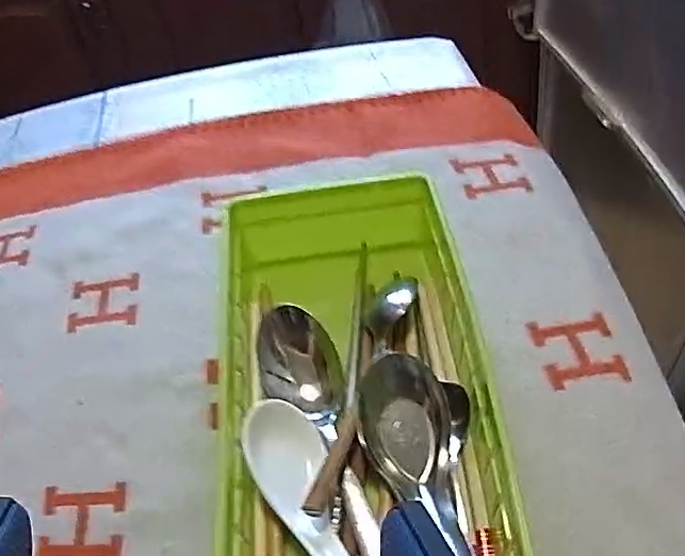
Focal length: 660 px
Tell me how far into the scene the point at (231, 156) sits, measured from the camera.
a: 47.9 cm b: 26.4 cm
a: 47.9 cm
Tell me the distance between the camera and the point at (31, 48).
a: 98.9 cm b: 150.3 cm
a: 98.9 cm
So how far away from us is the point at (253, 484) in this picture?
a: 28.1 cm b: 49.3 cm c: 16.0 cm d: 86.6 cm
a: 28.1 cm
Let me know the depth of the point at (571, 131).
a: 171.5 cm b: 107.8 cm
b: 107.8 cm
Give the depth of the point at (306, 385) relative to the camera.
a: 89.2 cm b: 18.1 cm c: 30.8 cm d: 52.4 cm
c: 30.8 cm
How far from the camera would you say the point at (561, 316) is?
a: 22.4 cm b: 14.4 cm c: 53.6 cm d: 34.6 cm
d: 34.6 cm
